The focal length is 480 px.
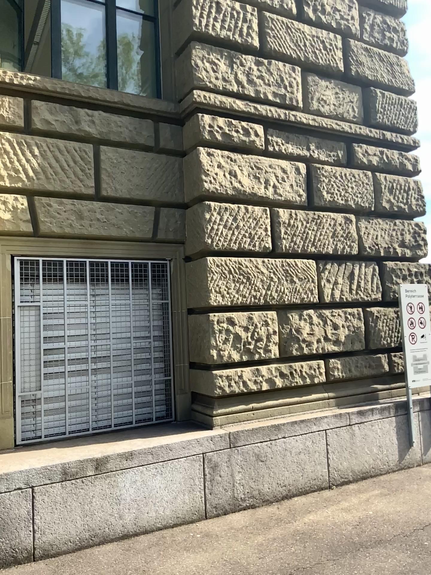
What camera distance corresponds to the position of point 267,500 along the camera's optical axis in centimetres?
418

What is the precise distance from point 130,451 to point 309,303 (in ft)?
7.39

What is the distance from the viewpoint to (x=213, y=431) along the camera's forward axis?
13.4 ft

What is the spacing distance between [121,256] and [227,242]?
38.2 inches

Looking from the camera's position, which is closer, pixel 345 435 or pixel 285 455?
pixel 285 455

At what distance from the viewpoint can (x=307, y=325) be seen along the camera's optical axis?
475cm

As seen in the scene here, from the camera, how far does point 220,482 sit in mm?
3949

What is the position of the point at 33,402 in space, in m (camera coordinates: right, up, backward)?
(-1.49, -1.00, -3.95)

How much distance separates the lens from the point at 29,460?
3395 millimetres

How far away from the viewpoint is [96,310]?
431 centimetres

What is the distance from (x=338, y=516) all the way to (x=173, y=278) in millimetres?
2446

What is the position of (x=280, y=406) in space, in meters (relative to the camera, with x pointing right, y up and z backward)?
(0.62, -1.18, -4.52)

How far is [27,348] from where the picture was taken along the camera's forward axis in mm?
3910

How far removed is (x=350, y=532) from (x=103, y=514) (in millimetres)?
1802

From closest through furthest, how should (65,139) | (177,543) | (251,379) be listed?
(177,543) → (65,139) → (251,379)

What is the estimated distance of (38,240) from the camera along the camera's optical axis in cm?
398

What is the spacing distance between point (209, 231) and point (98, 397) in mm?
1788

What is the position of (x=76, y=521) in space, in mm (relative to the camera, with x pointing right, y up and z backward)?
(-967, -1677, -3350)

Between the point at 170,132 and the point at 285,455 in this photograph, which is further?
the point at 170,132

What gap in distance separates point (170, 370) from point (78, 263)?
4.30 ft

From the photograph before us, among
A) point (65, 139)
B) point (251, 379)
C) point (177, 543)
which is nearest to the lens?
point (177, 543)

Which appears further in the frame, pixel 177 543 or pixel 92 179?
pixel 92 179

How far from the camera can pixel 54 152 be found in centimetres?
403
